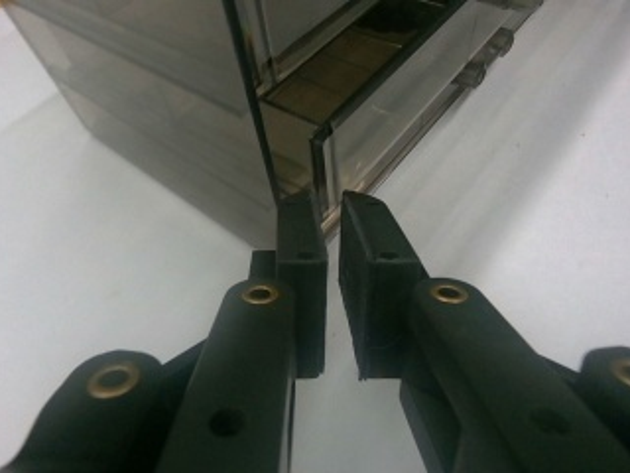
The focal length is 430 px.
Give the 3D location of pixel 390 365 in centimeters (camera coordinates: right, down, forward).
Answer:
(1.5, 2.6, 8.6)

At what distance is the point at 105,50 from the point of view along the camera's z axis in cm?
11.8

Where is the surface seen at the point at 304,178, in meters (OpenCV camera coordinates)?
(-0.003, -0.014, 0.105)

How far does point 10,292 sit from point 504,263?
0.585 feet

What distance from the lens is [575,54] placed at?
0.667 feet

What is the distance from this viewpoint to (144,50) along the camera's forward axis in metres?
0.102

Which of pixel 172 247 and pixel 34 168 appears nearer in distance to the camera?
pixel 172 247

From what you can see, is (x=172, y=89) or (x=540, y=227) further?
(x=540, y=227)

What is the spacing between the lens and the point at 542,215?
0.508ft

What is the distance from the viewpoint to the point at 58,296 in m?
0.152

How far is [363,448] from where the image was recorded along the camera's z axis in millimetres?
117

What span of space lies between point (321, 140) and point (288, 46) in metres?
0.022

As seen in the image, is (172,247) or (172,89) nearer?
(172,89)

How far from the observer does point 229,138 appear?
106mm

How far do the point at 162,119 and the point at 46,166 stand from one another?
4.09 inches

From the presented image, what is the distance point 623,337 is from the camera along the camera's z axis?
128 millimetres

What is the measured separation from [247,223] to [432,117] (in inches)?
3.78
